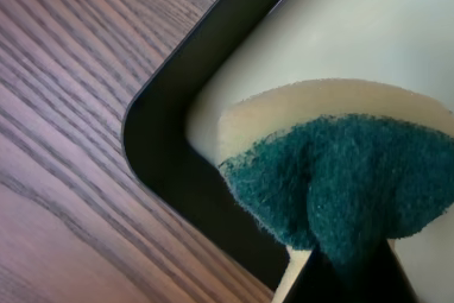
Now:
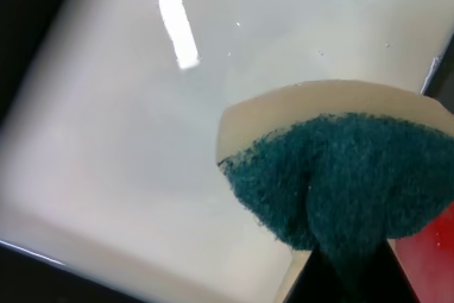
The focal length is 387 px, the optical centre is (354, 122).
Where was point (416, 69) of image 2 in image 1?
out of view
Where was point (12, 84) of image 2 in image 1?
[262, 10]
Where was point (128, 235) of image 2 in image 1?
hidden
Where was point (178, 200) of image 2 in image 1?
hidden
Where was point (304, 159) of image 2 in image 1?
on the gripper
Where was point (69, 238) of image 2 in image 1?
hidden
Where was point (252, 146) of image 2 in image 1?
on the gripper
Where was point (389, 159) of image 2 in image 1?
on the gripper
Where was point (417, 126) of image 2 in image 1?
on the gripper
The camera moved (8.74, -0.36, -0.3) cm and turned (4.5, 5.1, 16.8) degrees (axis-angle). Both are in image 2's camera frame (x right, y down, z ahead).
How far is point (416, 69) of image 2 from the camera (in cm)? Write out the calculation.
Same point in image 1: out of view, so can't triangulate
Estimated depth ≈ 19.8 cm
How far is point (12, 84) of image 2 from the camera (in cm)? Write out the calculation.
Same point in image 1: (262, 10)
Lens distortion: too large to triangulate
Estimated depth ≈ 17.1 cm
